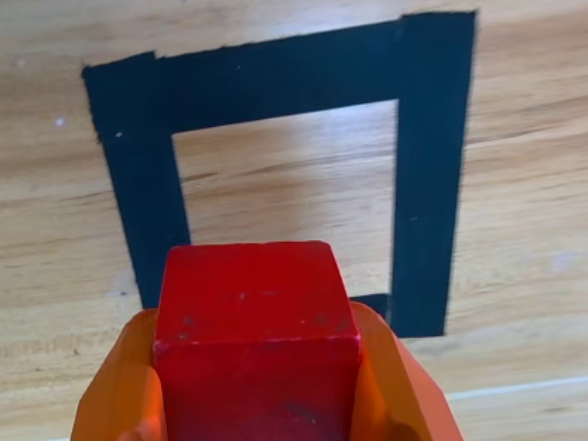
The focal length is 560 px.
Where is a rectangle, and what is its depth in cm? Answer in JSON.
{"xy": [428, 164], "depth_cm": 16.1}
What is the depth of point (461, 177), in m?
0.163
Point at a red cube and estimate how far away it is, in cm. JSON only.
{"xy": [253, 341], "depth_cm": 10.5}
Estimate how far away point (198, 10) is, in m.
0.139
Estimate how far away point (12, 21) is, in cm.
13.9
